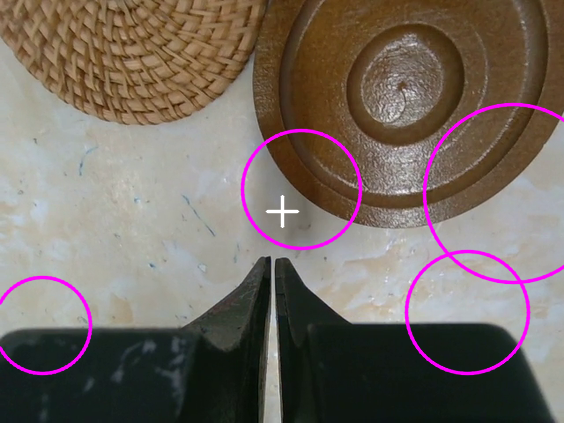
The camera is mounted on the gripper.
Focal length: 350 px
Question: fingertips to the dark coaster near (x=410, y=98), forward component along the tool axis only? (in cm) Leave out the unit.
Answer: 4

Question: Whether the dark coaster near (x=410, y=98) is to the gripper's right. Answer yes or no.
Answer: Yes.

